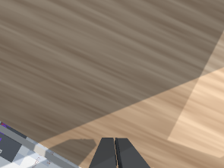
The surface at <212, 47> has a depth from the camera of 0.158 m.
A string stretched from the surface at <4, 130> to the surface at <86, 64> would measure 0.064 m.
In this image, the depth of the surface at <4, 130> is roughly 0.154 m.
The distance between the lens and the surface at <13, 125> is 0.159 m.
